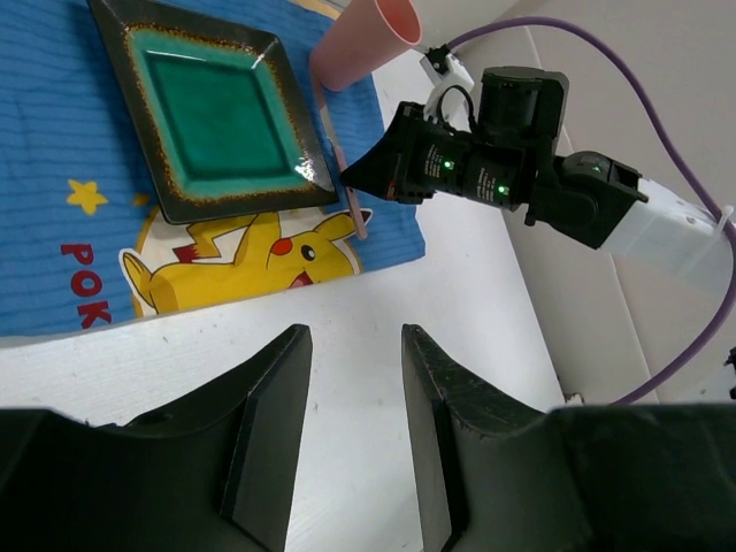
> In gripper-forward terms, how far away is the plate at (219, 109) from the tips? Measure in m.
0.323 m.
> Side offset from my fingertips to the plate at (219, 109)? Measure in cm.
14.1 cm to the left.
